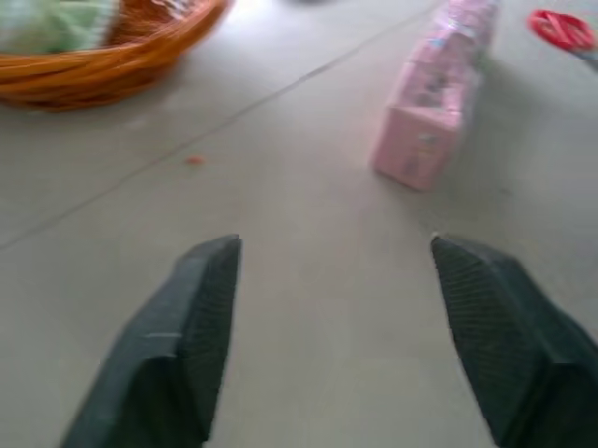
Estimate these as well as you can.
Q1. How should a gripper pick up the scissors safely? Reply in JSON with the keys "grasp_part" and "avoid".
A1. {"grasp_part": "the red handles", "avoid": "the blades"}

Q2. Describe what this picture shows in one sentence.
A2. Two dark gripper fingers reach over a grey surface with a long pink pack, red-handled scissors and an orange-brown basket holding something pale green.

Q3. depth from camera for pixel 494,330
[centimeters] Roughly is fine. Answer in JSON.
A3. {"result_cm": 7}

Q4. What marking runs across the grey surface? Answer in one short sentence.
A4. A thin dark line runs diagonally across it.

